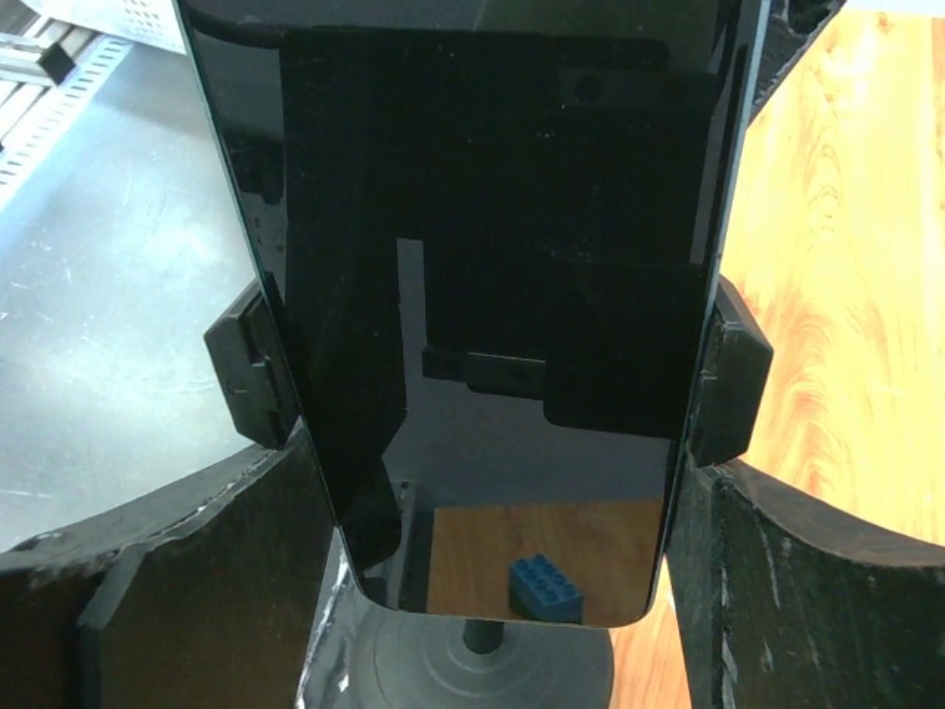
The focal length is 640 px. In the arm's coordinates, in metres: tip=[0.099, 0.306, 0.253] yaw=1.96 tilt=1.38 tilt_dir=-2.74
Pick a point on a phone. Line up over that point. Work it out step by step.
Phone: pixel (482, 151)
Spot straight below the gripper: (500, 427)
Offset right in the image ≈ 0.003 m
Offset up in the image ≈ 0.007 m
Image right, in the arm's axes = (cos(yaw), sin(yaw)) = (cos(1.96), sin(1.96)) = (-0.379, 0.925)
Image up, in the arm's axes = (-sin(yaw), cos(yaw)) = (-0.925, -0.379)
Move = offset right × image right + offset up × image up = 0.003 × (-0.379, 0.925) + 0.007 × (-0.925, -0.379) = (-0.008, 0.000) m
Goal = tip + move = (0.099, 0.306) + (-0.008, 0.000) = (0.091, 0.306) m
Distance to move = √((-0.008)² + 0.000²) = 0.008 m
Lined up already (within 0.02 m)? 0.008 < 0.02, so yes
